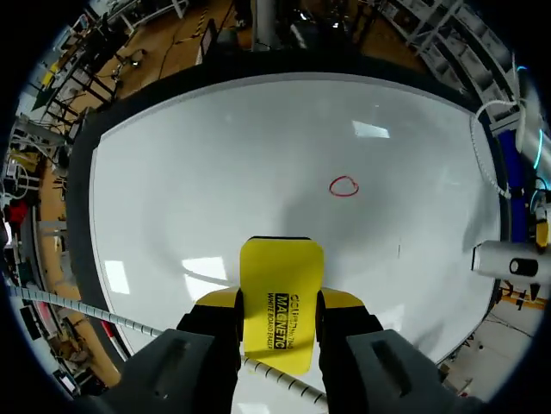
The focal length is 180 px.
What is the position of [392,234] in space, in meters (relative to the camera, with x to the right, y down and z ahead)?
(0.133, 0.027, 0.184)

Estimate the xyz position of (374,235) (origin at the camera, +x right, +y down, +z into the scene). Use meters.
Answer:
(0.107, 0.027, 0.184)

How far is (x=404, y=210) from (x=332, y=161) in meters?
0.110

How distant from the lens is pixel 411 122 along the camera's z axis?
0.627ft

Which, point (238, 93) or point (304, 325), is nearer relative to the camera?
point (304, 325)

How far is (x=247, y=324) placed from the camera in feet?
0.295

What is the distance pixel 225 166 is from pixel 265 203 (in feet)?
0.192

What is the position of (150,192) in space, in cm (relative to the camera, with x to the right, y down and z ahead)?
(-15.9, -2.2, 18.0)

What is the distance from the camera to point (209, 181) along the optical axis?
0.183 meters

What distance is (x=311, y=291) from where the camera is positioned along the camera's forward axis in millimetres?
92

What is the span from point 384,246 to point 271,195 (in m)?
0.142

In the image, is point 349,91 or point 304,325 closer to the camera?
point 304,325

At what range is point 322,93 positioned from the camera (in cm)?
18.9

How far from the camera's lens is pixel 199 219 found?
18.1 centimetres

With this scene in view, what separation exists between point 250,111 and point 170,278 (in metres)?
0.217

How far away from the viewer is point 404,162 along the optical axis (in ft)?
0.617

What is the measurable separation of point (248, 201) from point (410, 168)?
208 millimetres

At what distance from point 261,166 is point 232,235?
0.077 m

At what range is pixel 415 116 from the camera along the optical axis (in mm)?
192

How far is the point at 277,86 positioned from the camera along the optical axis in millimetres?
188

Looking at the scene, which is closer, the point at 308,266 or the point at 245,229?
the point at 308,266
